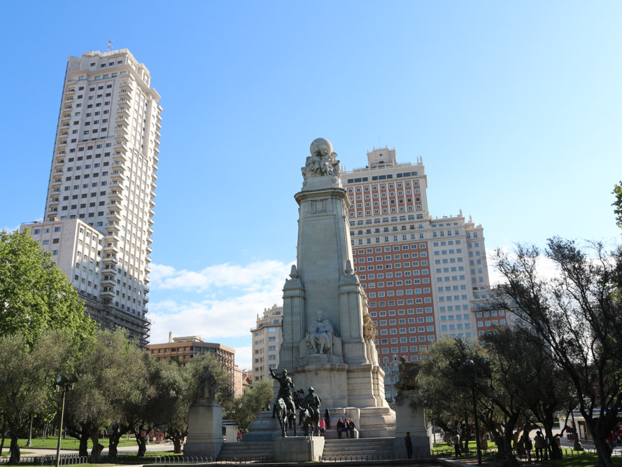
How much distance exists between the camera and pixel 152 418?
3471 cm

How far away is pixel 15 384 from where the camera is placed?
86.2ft

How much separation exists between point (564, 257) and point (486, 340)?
6.03 meters

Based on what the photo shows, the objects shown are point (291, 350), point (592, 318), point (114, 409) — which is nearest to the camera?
point (592, 318)

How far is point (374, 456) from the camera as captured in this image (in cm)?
2523

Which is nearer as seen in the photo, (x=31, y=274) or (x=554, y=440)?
(x=554, y=440)

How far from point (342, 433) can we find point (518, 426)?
11.6 meters

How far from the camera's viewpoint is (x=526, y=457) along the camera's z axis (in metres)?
28.1

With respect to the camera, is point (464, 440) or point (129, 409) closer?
point (129, 409)

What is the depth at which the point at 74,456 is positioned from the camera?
33.5 m

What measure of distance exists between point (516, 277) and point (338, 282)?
1655 centimetres

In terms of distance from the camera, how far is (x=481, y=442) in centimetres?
4026

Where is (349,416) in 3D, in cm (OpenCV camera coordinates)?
(226, 1072, 3090)

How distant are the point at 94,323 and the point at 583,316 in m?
32.8

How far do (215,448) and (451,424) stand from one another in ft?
103

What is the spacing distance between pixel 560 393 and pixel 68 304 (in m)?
31.0

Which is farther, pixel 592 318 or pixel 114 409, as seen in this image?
pixel 114 409

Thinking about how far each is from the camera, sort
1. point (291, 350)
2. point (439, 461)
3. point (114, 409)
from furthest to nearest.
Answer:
point (291, 350)
point (114, 409)
point (439, 461)

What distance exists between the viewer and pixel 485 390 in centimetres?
2411

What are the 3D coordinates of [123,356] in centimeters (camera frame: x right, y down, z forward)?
(-1128, 741, 3183)

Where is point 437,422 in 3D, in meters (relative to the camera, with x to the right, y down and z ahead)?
(11.45, 17.07, 47.46)

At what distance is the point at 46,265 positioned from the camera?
122ft

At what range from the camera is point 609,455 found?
1967 centimetres
